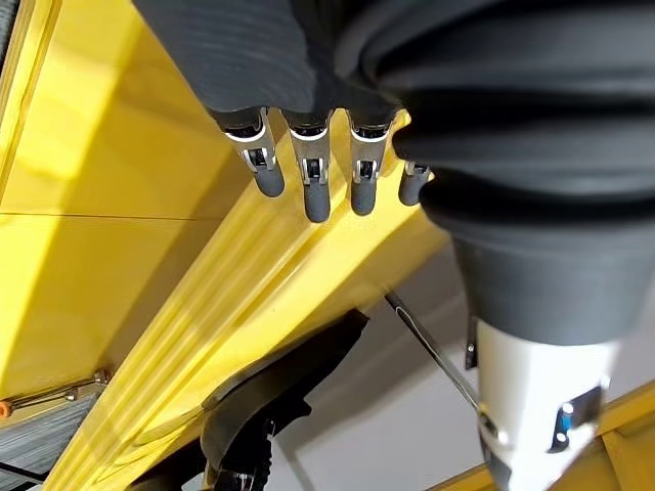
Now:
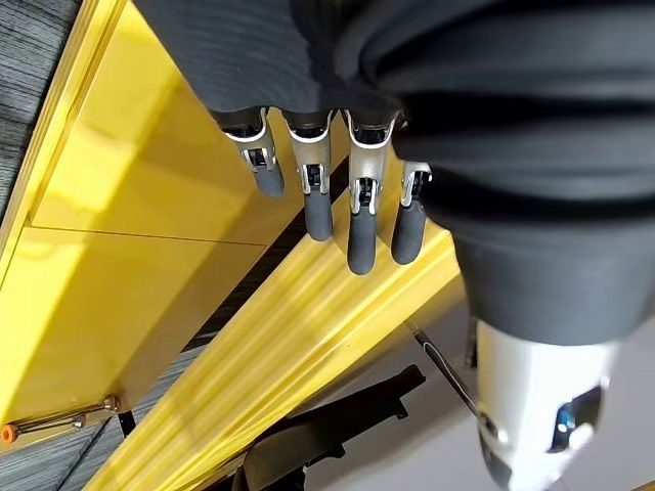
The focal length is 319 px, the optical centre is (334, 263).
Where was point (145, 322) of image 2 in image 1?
[124, 299]
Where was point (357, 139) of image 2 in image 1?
on the gripper
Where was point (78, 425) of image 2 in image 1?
[71, 398]
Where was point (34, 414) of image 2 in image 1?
[26, 390]
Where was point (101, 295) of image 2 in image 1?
[77, 275]
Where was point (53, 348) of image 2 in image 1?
[37, 327]
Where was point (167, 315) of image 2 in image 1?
[145, 292]
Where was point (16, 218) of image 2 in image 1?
out of view
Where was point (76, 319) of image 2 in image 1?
[55, 299]
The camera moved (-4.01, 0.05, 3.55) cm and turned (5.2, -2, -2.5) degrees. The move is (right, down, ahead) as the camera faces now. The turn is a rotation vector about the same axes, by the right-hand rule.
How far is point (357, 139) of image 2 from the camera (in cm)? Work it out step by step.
Match in image 1: it moves with the camera, so can't triangulate
Depth by eye ≈ 10.7 cm
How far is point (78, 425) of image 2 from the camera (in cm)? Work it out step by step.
Match in image 1: (71, 398)
Lens distortion: small
Without the rotation = (71, 398) rotated by (-5.2, 2, 2.5) degrees = (73, 417)
Shift in y = 417 − 425 = -8 px, too small to triangulate
Depth by eye ≈ 71.1 cm
